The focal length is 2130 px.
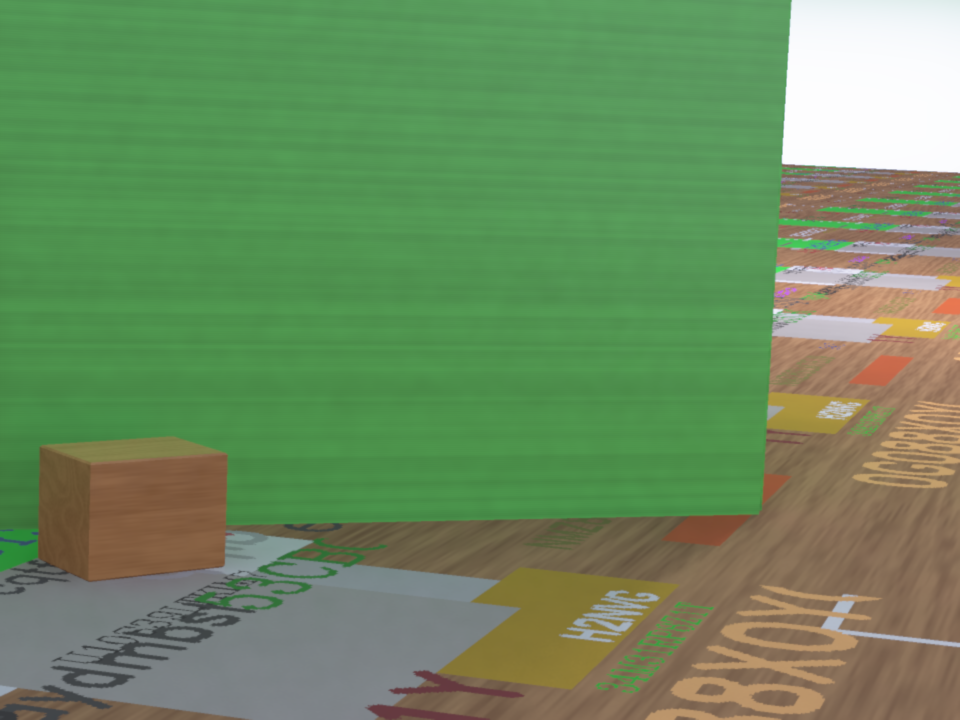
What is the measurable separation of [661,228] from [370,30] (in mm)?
102

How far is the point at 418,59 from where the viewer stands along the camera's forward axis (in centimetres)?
57.8

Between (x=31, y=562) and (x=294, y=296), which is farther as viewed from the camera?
(x=294, y=296)

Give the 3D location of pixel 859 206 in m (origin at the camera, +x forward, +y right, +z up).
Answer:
(2.808, 0.501, 0.203)

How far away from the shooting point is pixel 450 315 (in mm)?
590

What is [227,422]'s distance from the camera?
57.5 centimetres

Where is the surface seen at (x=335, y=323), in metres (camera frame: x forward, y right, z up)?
(0.581, -0.039, 0.010)

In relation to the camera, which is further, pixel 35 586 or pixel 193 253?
pixel 193 253

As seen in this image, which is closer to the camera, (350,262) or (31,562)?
(31,562)

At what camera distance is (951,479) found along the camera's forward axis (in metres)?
0.702

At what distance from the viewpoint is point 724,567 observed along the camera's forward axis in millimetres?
552

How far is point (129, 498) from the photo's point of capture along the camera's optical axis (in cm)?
50.9

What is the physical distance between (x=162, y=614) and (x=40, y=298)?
0.116 m

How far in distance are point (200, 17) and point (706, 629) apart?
0.210 meters

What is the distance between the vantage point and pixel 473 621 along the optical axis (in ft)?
1.586

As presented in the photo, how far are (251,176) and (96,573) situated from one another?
4.79 inches

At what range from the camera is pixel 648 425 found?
2.010ft
